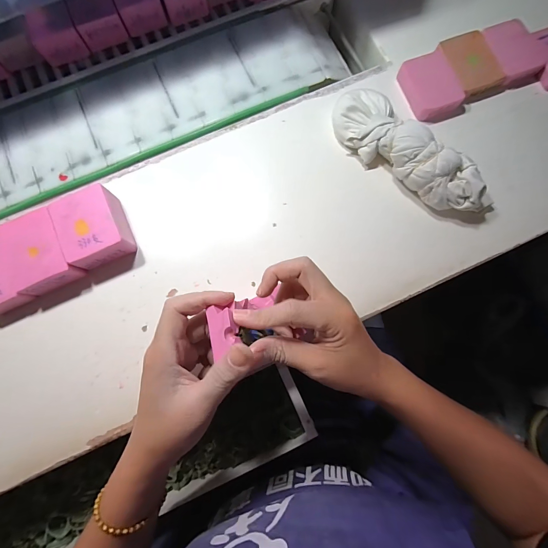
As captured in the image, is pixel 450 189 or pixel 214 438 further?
pixel 214 438

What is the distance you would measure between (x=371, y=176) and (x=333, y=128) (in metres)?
0.069

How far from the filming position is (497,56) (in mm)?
346

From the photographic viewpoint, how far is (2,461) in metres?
0.279

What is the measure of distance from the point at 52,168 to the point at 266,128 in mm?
242

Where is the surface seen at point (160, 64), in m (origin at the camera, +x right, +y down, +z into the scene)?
(-0.136, -0.250, 0.352)

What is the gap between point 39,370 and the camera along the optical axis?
0.294 m

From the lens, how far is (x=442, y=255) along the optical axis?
1.038ft

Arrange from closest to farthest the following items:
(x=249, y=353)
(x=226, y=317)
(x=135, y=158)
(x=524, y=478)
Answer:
(x=249, y=353), (x=226, y=317), (x=524, y=478), (x=135, y=158)

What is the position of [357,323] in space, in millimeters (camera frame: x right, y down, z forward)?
(64, 38, 226)

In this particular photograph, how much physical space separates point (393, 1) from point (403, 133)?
23.3 cm

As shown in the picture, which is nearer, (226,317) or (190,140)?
(226,317)

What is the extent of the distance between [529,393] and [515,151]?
784 mm

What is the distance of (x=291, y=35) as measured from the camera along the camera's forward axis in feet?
1.173

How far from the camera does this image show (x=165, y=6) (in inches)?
13.49

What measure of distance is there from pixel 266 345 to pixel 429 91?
13.10 inches

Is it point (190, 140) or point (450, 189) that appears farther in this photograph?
point (190, 140)

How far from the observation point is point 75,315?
0.300m

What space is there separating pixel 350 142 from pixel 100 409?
14.71 inches

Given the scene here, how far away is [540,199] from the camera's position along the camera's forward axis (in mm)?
329

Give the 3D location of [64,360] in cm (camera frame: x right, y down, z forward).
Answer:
(-20.9, 8.7, 29.5)

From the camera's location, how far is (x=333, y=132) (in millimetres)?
338

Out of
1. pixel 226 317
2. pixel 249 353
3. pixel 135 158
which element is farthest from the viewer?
pixel 135 158
